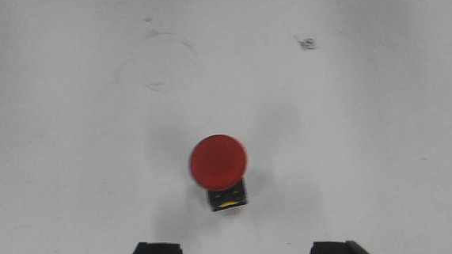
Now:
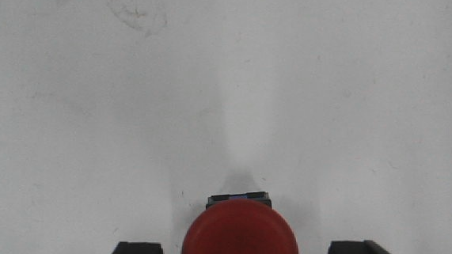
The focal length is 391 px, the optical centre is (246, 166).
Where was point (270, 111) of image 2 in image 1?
[238, 124]
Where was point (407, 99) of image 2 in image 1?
[317, 107]
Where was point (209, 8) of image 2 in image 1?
[197, 76]
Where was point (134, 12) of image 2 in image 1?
[155, 83]
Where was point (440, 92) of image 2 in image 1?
[336, 101]
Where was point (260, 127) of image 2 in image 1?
[233, 134]
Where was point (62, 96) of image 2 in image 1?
[118, 132]
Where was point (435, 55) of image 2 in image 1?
[329, 82]
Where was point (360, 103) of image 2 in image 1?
[290, 113]
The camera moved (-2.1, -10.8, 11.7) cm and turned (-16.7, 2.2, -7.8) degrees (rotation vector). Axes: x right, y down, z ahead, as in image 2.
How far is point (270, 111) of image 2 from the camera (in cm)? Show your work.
Same point in image 1: (238, 124)
Lens distortion: small
Corrected for the turn = (238, 124) rotated by (16.7, -2.2, 7.8) degrees = (236, 0)
Disparity in y = 0 - 111 = -111 px
Pixels from centre = 0 - 166 = -166 px
Depth = (focal length * move down - pixels from centre * move ahead) / disparity = (391 * (-10.8) - (-166) * 11.7) / (-111) = (-4222.8 - (-1942.2)) / (-111) = -2280.6 / (-111) = 20.5 cm
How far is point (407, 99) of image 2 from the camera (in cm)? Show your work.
Same point in image 1: (317, 107)
Lens distortion: small
Corrected for the turn = (317, 107) rotated by (16.7, -2.2, 7.8) degrees = (323, -7)
Disparity in y = -7 - 99 = -106 px
Pixels from centre = -7 - 166 = -173 px
Depth = (focal length * move down - pixels from centre * move ahead) / disparity = (391 * (-10.8) - (-173) * 11.7) / (-106) = (-4222.8 - (-2024.1)) / (-106) = -2198.7 / (-106) = 20.7 cm
